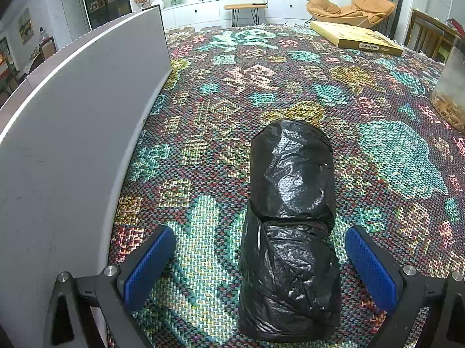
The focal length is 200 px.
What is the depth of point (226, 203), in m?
0.125
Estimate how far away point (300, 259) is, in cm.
6.9
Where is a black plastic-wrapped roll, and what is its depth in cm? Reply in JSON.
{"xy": [290, 226], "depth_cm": 7.9}
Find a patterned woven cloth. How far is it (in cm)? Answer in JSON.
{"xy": [370, 128], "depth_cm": 16.7}
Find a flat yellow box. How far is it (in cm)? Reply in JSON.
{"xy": [357, 37], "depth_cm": 30.2}
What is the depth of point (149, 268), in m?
0.074
